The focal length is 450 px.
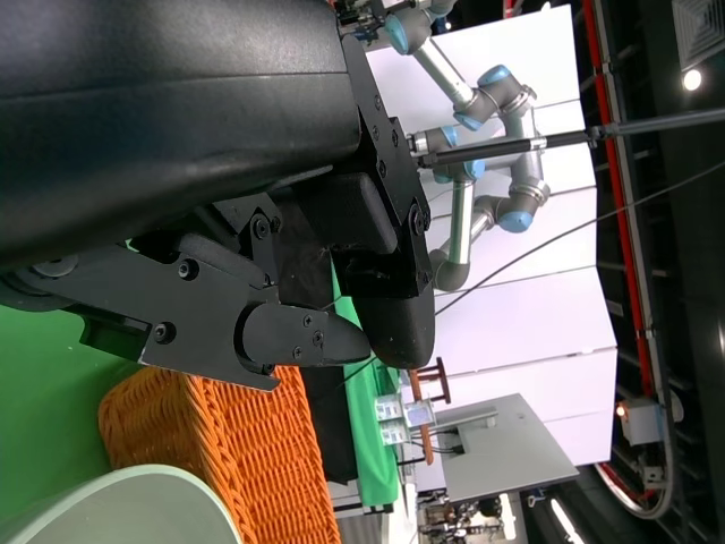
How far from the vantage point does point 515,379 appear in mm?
2212

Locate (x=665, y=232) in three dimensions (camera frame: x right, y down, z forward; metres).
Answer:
(2.712, -0.370, 4.014)

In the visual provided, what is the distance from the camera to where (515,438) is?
1.42 m

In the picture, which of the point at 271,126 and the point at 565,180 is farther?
the point at 565,180

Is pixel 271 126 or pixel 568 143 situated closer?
pixel 271 126

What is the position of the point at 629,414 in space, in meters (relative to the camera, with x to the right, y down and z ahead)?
(2.676, 1.453, 4.515)

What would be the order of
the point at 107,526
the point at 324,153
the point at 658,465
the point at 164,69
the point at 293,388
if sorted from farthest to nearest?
the point at 658,465, the point at 293,388, the point at 107,526, the point at 324,153, the point at 164,69

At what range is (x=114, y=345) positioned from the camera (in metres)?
0.08

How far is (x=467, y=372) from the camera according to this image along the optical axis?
222.8 centimetres

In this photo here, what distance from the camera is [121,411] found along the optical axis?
0.27 meters

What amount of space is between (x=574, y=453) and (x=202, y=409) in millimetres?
2643

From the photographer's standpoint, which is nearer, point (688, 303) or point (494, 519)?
point (688, 303)

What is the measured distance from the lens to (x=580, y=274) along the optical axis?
216.1cm

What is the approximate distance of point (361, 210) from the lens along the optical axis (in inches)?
4.50

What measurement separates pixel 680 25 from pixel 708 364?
2.75 metres

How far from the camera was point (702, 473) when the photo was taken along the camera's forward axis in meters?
4.24

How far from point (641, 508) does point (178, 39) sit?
6435 mm

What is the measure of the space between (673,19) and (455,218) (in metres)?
3.35

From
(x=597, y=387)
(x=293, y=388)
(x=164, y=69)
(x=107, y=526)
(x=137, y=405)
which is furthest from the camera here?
(x=597, y=387)

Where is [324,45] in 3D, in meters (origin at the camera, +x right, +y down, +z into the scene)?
(-0.009, -0.047, 0.090)

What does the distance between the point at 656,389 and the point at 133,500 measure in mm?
5229

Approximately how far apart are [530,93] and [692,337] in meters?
3.45

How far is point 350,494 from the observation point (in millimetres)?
933
